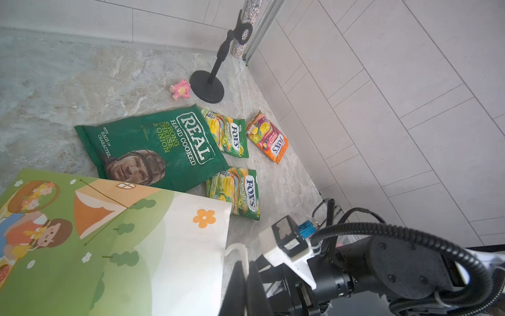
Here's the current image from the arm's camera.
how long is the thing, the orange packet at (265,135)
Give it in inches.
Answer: Maybe 6.1 in.
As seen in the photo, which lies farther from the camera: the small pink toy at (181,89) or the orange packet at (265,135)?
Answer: That would be the orange packet.
